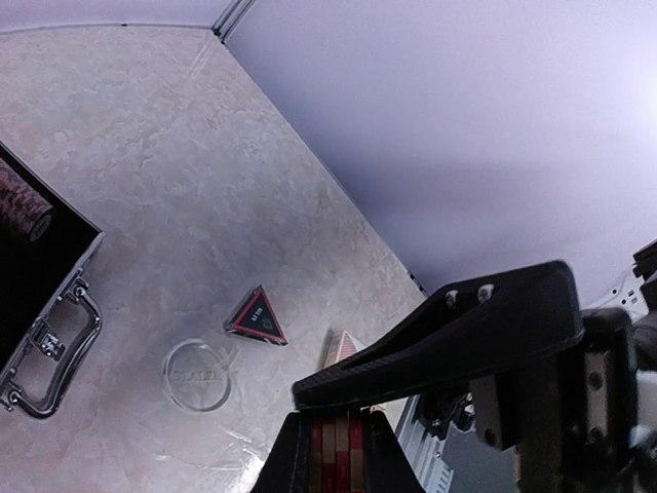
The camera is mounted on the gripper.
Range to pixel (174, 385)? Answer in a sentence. It's about 10.5 in away.
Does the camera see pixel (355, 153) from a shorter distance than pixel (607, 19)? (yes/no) no
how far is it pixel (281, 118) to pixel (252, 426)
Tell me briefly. 19.5 in or so.
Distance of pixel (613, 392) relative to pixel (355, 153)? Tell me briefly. 24.9 in or so.
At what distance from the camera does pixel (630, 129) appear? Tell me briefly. Estimated at 16.9 in.
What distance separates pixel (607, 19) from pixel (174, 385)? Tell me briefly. Looks like 29.6 in.
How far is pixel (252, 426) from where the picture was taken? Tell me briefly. Somewhere near 11.6 in.
